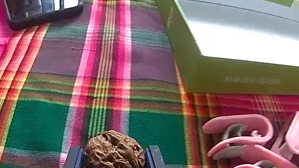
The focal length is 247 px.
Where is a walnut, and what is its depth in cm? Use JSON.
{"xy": [114, 165], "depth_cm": 10.6}
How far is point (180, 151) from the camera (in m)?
0.144
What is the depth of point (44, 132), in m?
0.146
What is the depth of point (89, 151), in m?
0.113
